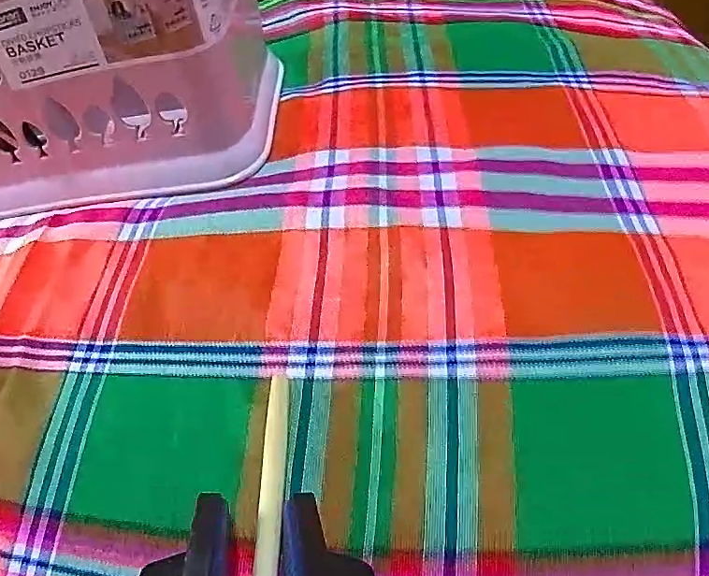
In this image, point (526, 104) is behind the pink basket at pixel (106, 50) by roughly 2.1 inches.
The actual distance between point (697, 424) and the pink basket at pixel (106, 50) is close to 7.8 inches.
Point (279, 539) sits 4.6 inches from the camera.
The camera is separated from point (452, 252) by 6.6 inches.
The nearer to the camera, of point (251, 348) and point (697, 424), is point (697, 424).
From the lens, point (684, 163) is about 7.3 inches away.
Along the camera's viewing axis, point (22, 199) is 8.1 inches out.
